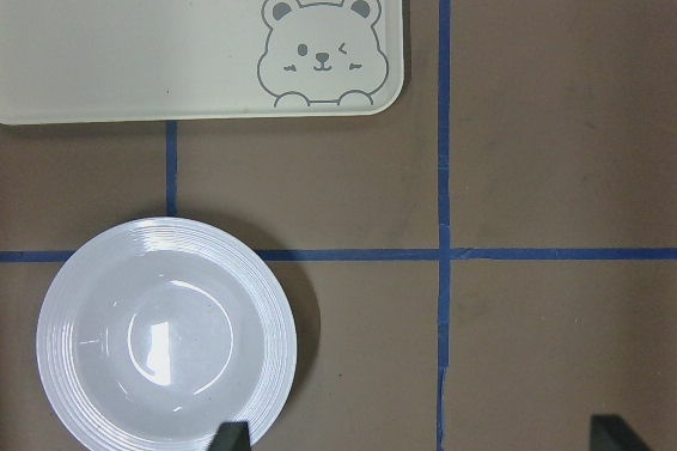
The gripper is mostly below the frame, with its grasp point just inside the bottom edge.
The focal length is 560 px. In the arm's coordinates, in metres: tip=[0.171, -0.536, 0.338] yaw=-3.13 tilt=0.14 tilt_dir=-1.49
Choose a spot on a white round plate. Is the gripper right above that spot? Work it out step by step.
White round plate: at (75, 337)
Spot straight below the gripper: (395, 304)
Gap right in the image ≈ -0.278 m
Gap up in the image ≈ -0.021 m
Image right, in the arm's axes = (cos(yaw), sin(yaw)) = (cos(-3.13), sin(-3.13)) = (-1.000, -0.012)
Image up, in the arm's axes = (-sin(yaw), cos(yaw)) = (0.012, -1.000)
Move = gap right * image right + gap up * image up = -0.278 * (-1.000, -0.012) + (-0.021) * (0.012, -1.000) = (0.278, 0.024) m
Goal = tip + move = (0.171, -0.536) + (0.278, 0.024) = (0.449, -0.512) m
Length of the move = sqrt(0.278^2 + 0.024^2) = 0.279 m
Lined up (within 0.02 m)? 0.279 >= 0.02, so no
